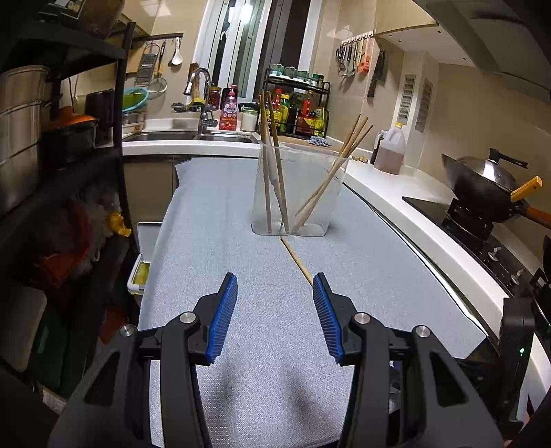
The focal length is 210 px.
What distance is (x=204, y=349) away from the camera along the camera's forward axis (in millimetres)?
64

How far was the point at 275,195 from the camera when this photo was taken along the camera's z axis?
0.341 m

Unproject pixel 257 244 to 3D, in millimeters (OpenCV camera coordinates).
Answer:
(-30, 33, 344)

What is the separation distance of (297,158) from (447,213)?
1.757ft

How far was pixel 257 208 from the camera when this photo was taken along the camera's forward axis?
1.149ft

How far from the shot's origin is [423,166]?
90.7 cm

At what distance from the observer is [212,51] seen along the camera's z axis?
101.6cm

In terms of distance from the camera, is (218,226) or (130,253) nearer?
(218,226)

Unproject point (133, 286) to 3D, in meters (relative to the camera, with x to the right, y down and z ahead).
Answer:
(-0.574, 0.250, 0.685)

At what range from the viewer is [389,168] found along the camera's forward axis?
0.868 metres

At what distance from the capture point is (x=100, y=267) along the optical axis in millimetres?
570

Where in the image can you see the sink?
(193, 136)

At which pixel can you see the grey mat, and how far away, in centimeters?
(220,221), 38.6 centimeters

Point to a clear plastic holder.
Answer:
(296, 193)

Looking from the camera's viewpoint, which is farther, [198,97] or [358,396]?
[198,97]

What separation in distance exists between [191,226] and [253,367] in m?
0.260

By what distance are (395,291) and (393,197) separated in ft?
1.094

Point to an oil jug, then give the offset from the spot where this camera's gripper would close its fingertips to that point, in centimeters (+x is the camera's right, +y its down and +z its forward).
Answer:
(389, 152), offset (51.9, -36.2, 69.6)

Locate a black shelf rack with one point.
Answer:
(86, 171)

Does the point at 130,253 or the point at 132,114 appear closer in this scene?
the point at 130,253

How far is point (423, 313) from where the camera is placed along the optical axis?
0.248 m

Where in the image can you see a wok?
(482, 183)

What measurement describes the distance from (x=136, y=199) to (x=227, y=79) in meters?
0.971
